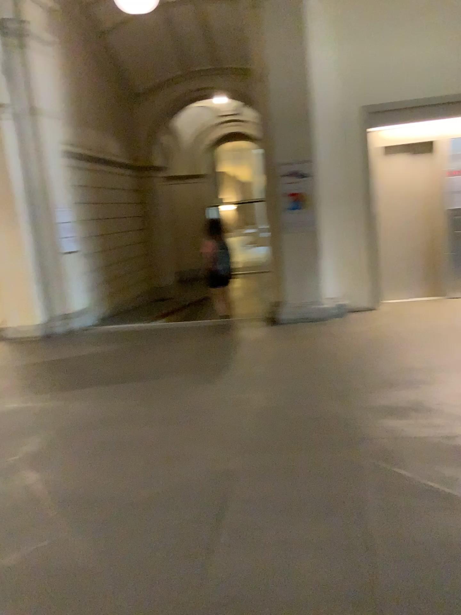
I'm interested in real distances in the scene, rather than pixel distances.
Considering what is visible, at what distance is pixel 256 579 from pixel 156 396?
2505mm

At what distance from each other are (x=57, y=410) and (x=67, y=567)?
2.20 m

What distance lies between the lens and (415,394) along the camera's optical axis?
396cm

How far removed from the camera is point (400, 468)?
2908mm

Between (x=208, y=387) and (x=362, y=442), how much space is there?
1.74 m

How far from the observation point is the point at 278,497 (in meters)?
2.75

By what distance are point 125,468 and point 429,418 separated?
2078 millimetres

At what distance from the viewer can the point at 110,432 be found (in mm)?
3824

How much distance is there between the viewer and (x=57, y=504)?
2895 mm

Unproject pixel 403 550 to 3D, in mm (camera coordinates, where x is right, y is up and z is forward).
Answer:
(766, -1098, 2252)

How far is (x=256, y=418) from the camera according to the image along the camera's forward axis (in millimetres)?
3822

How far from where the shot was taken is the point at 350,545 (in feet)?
7.60

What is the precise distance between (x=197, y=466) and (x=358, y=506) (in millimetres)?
1038

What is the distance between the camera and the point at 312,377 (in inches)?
180

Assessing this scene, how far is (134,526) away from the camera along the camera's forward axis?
8.60 feet

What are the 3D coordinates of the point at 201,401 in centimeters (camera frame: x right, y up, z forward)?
(-23, -85, 430)

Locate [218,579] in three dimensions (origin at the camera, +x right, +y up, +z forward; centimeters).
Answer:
(-5, -119, 219)
